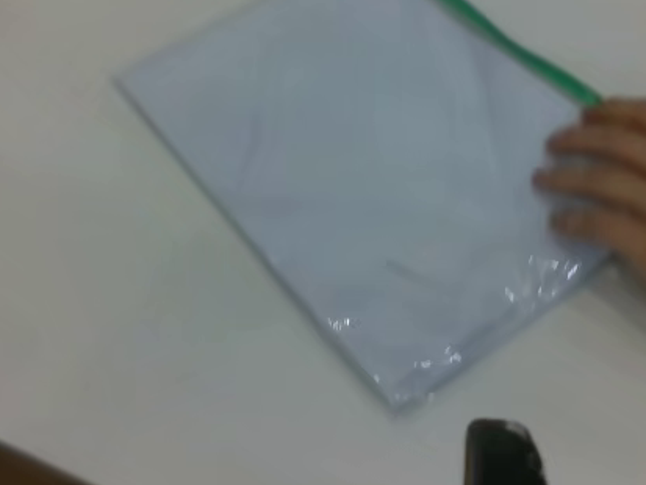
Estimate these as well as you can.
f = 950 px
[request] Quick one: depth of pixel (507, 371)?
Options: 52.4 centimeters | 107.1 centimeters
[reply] 52.4 centimeters
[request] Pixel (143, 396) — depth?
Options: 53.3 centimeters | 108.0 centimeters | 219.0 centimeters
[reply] 53.3 centimeters
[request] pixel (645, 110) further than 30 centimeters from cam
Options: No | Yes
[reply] Yes
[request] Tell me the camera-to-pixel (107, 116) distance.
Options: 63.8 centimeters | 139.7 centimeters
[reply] 63.8 centimeters
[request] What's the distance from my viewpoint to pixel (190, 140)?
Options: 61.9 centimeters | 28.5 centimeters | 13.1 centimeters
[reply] 61.9 centimeters
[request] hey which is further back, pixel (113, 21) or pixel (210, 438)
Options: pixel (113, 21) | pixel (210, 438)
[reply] pixel (113, 21)
